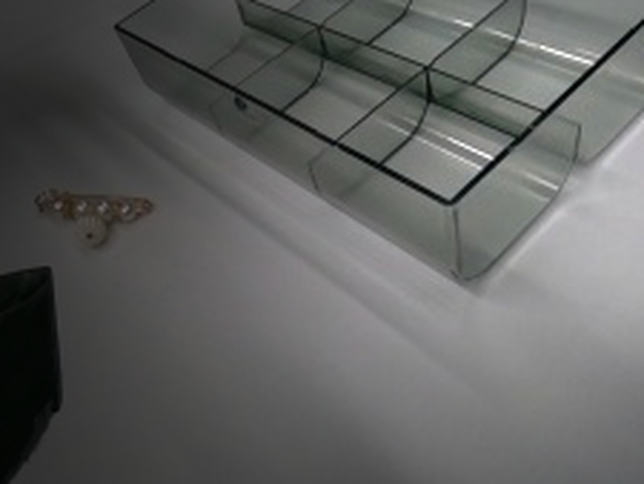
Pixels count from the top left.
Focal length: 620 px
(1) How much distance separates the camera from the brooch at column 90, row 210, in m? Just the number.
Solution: 0.251
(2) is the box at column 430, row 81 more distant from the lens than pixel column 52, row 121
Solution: no
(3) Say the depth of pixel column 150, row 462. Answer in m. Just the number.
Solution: 0.183
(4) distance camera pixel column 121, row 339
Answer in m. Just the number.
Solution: 0.214
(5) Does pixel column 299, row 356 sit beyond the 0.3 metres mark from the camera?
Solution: no
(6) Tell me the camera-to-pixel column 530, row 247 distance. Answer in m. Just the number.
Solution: 0.202
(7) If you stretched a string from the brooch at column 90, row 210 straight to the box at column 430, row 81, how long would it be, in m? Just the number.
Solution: 0.145
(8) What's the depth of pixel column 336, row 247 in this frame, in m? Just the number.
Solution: 0.219
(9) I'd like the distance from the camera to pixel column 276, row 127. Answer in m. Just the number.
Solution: 0.209
